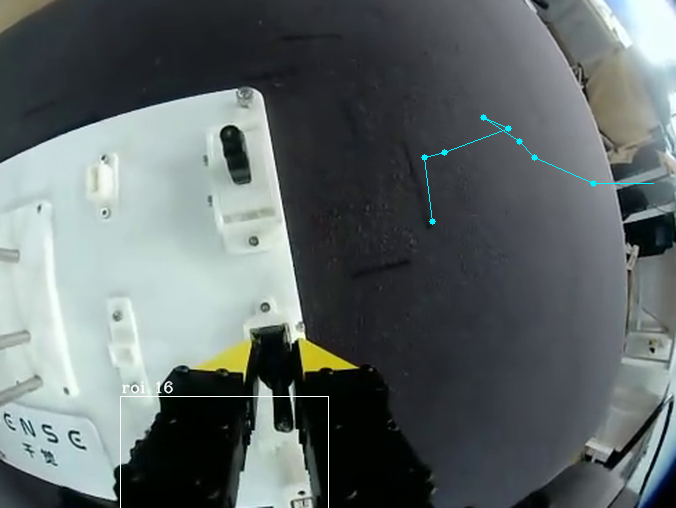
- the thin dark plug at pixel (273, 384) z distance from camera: 3.7 inches.
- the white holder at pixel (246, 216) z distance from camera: 4.7 inches.
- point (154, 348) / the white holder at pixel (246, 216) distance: 3.3 inches.
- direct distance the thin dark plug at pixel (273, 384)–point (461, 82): 9.4 inches.
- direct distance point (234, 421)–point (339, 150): 5.7 inches.
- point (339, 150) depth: 6.3 inches.
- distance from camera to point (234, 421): 2.4 inches.
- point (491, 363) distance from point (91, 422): 10.5 inches.
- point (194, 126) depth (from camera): 5.2 inches.
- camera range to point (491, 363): 7.1 inches.
